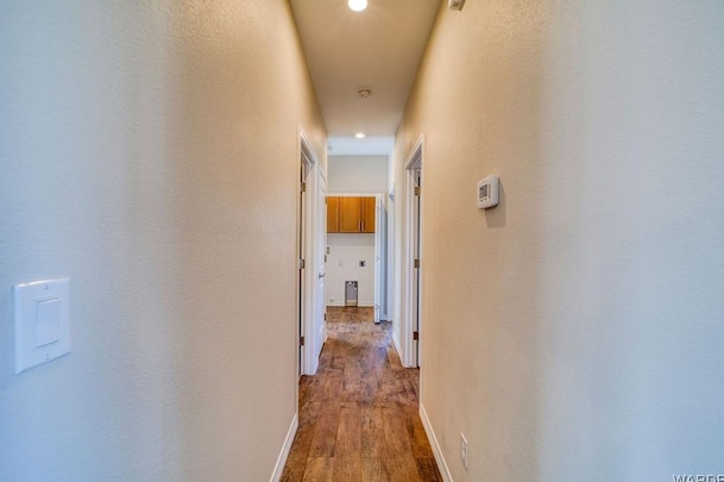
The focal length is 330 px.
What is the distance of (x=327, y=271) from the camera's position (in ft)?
20.1

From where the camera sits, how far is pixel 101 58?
566 millimetres

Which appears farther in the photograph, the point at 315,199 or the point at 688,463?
the point at 315,199

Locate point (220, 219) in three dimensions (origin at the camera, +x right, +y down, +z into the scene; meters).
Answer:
(-0.45, -0.07, 1.04)

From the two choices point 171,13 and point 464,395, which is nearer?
point 171,13

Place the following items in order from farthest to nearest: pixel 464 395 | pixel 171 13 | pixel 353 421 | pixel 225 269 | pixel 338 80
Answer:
1. pixel 338 80
2. pixel 353 421
3. pixel 464 395
4. pixel 225 269
5. pixel 171 13

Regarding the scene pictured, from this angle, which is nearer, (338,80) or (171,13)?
(171,13)

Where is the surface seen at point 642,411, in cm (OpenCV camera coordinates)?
(49, 30, 58)

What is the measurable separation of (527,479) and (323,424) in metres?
1.68

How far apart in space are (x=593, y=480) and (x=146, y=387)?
96cm

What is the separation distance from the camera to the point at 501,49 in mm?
1108

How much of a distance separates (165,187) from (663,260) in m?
0.99

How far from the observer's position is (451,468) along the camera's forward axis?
1622 millimetres

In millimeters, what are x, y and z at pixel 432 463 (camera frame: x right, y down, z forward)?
(405, 1290, 1897)

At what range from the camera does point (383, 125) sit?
153 inches

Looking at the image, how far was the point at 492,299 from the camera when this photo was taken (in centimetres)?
116

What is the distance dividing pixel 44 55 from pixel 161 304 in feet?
1.60

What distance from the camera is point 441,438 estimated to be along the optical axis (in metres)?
1.81

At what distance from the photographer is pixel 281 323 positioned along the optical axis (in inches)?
70.6

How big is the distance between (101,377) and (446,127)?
1734 millimetres

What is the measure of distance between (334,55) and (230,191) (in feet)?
5.93

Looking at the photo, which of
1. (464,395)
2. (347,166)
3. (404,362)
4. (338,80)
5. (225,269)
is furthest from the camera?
(347,166)

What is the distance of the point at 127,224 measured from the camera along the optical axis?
2.06 feet
